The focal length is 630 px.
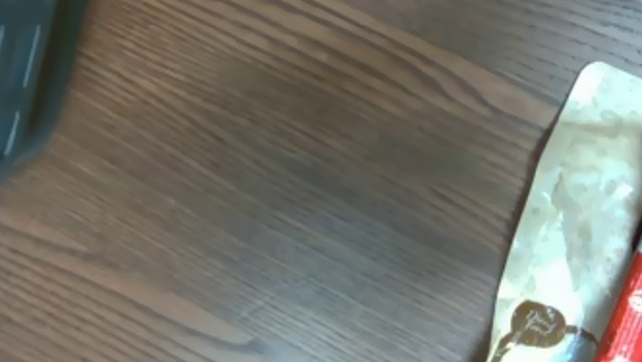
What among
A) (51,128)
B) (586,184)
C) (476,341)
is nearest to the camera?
(586,184)

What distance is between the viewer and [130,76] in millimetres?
298

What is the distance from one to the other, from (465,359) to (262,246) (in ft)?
0.353

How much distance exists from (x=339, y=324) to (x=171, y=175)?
107mm

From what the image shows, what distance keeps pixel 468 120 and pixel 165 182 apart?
0.145 metres

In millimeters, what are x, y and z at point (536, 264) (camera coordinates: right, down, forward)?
(92, 35, 261)

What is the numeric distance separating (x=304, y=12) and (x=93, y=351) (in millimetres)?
208

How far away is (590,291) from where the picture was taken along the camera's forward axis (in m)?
0.250

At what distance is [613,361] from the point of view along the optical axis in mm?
231

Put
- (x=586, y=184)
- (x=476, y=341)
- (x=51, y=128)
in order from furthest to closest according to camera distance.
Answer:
(x=51, y=128)
(x=476, y=341)
(x=586, y=184)

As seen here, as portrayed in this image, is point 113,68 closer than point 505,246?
No

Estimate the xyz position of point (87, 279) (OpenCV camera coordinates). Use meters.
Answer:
(-0.119, 0.051, 0.328)

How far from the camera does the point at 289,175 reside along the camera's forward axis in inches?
11.34

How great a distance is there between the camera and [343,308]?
0.966 feet

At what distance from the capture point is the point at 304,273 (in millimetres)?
296

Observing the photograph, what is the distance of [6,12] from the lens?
231 mm

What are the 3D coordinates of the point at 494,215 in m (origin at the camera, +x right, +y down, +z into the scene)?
(0.075, 0.015, 0.267)

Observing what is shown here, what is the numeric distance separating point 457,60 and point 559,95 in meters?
0.044

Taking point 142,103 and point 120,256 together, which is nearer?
point 142,103

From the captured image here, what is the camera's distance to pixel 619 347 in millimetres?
229

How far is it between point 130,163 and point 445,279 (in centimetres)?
15.9

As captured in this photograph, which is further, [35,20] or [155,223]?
[155,223]

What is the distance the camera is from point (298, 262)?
296 millimetres
